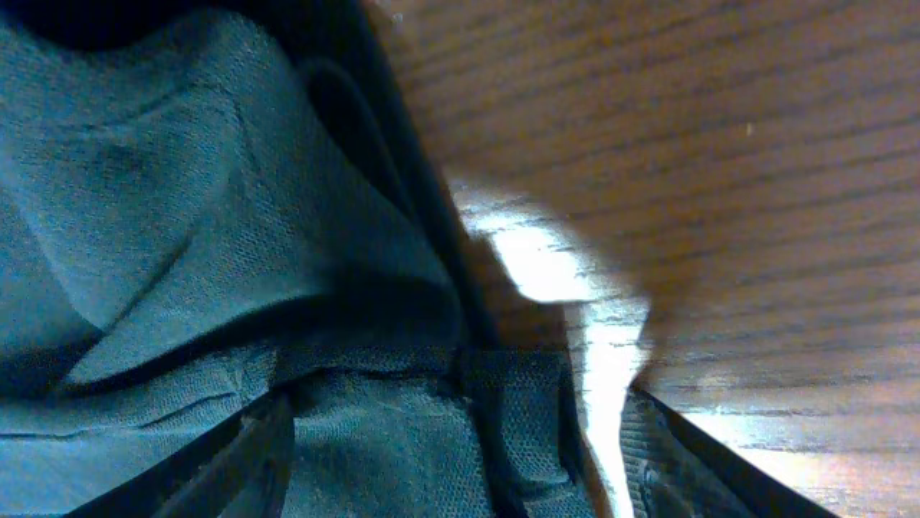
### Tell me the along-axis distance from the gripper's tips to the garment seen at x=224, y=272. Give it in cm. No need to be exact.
roughly 1 centimeter

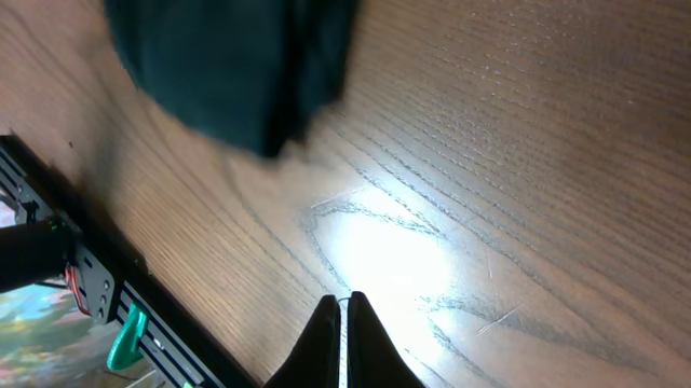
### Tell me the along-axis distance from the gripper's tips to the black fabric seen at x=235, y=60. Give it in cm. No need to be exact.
roughly 19 centimeters

